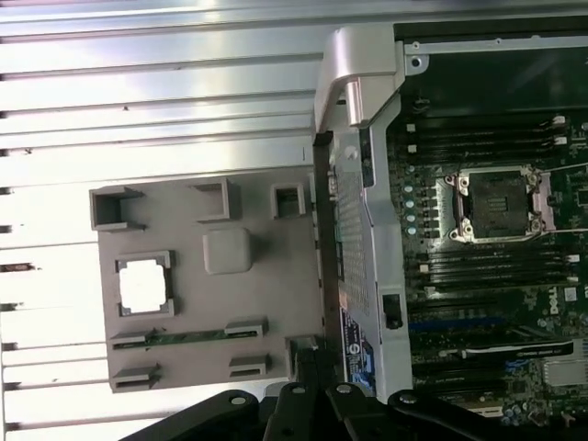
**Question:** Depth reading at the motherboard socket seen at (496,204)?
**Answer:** 36.2 cm

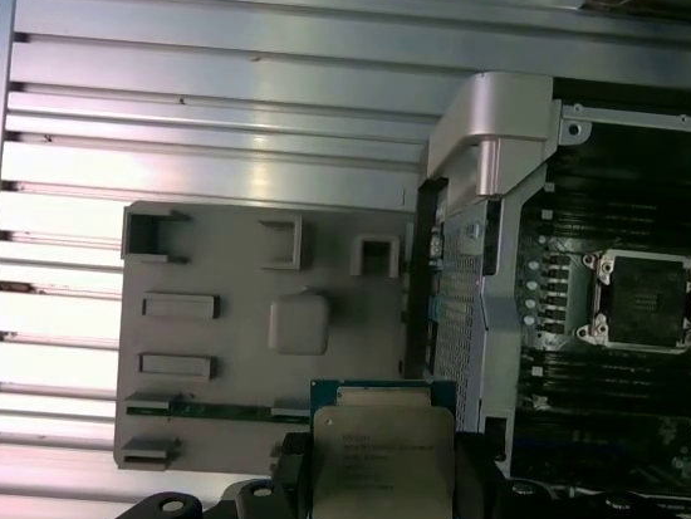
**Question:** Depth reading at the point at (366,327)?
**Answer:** 38.8 cm

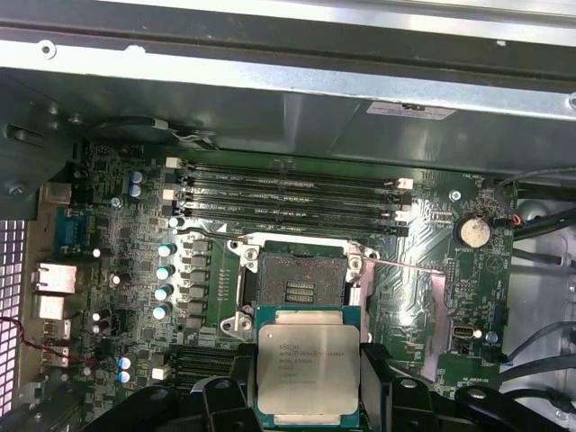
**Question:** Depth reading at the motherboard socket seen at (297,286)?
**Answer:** 24.1 cm

